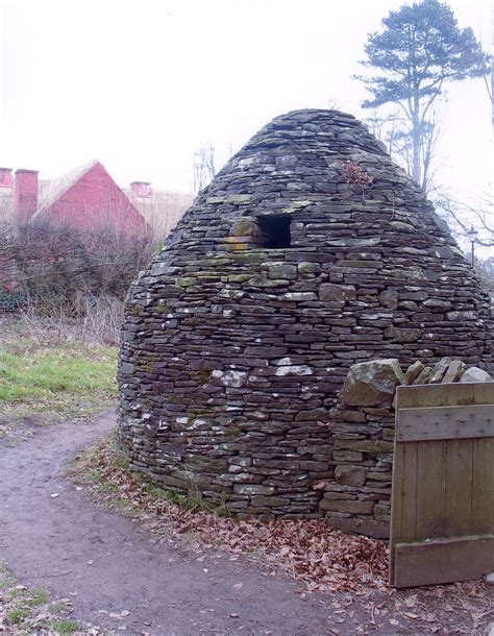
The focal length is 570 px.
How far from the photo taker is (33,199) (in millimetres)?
21375

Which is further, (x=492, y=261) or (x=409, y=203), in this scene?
(x=492, y=261)

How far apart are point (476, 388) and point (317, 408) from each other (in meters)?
1.51

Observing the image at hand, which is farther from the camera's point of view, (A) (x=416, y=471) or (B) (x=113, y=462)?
(B) (x=113, y=462)

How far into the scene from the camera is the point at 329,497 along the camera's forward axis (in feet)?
17.3

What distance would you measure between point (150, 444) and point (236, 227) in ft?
8.16

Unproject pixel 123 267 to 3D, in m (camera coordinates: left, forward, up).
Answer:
(4.01, 18.47, 1.64)

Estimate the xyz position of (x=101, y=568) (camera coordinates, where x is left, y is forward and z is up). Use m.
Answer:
(1.20, 4.70, -2.07)

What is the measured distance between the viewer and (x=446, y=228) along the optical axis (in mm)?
6355

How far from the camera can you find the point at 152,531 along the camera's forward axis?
5.36 metres

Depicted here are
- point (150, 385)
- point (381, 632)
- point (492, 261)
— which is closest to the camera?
point (381, 632)

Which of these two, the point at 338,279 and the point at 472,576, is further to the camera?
the point at 338,279

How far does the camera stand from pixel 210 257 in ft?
19.7

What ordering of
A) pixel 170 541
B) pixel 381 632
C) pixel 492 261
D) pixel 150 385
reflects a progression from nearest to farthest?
pixel 381 632 < pixel 170 541 < pixel 150 385 < pixel 492 261

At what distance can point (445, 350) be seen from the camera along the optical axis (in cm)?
566

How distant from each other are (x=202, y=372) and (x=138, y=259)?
44.6 feet

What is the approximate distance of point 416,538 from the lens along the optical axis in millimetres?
4383

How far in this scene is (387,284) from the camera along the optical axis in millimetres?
5586

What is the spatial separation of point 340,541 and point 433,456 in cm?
131

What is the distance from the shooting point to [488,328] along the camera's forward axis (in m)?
6.11

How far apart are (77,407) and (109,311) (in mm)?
6929

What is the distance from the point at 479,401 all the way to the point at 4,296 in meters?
15.1

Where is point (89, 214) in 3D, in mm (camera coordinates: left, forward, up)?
(6093, 21953, 4002)
